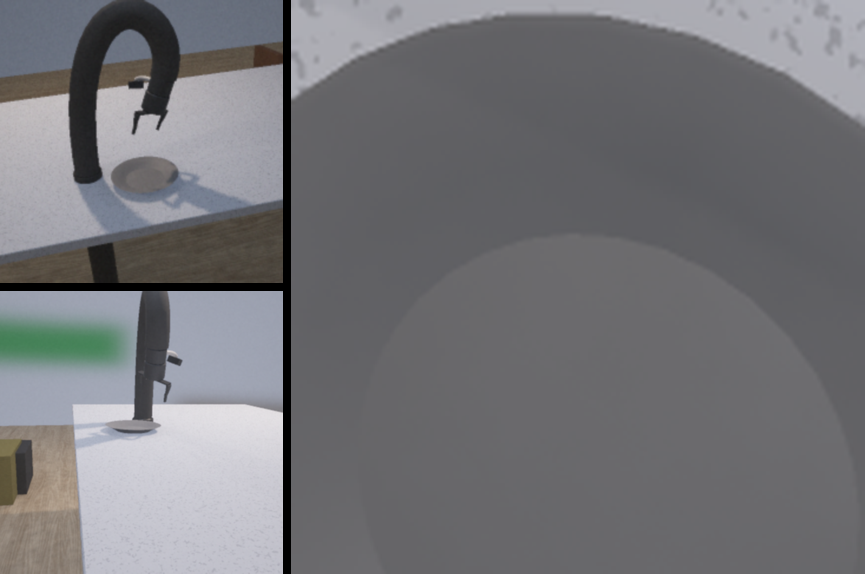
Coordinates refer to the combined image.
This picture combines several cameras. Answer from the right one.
the plate at (609, 489) distance to camera: 26cm
depth to pixel (400, 460): 28cm
sensor-to-pixel (799, 223) distance: 23cm
Euclidean distance the plate at (609, 489) to pixel (541, 294): 4cm
closer one (pixel (368, 152), pixel (704, 73)): pixel (704, 73)
depth reading for pixel (541, 294): 26cm
range pixel (400, 460) to pixel (799, 223): 11cm
direct distance pixel (368, 152)–pixel (704, 73): 7cm
